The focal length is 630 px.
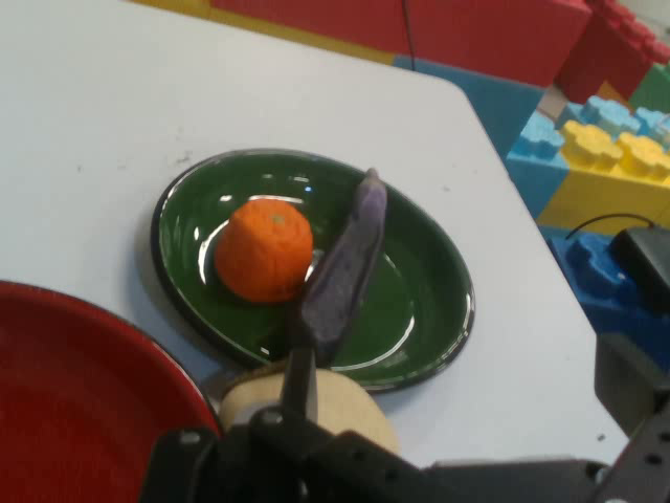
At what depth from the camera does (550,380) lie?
17.99 inches

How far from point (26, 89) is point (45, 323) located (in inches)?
10.20

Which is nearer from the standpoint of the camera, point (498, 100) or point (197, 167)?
point (197, 167)

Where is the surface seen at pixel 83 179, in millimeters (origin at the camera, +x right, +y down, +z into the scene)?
(-177, -50, 448)

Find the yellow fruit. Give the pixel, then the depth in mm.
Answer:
[345, 403], 305 mm

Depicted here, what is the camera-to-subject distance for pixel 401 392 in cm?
40.4

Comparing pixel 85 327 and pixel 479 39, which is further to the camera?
pixel 479 39

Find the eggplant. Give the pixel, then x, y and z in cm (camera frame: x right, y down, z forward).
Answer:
(345,262), at (0.7, 0.8, 41.7)

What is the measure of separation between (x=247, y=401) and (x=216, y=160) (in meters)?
0.212

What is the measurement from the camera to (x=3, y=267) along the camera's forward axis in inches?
14.72

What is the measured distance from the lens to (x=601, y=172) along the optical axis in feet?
4.397

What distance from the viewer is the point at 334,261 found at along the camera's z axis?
0.413 meters

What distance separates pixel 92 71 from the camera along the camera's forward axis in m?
0.547

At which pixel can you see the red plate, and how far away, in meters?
[83, 397], 0.320 meters

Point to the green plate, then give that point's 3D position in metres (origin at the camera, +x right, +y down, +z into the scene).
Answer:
(428, 314), at (0.066, 0.046, 0.449)

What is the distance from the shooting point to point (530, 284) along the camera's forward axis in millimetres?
534

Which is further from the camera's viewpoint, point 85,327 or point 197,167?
point 197,167

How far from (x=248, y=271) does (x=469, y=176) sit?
0.313m

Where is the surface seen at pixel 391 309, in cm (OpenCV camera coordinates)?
(3.9, 4.2, 44.9)

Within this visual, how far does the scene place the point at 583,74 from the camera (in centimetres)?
239.1

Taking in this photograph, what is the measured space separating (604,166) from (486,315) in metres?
0.997
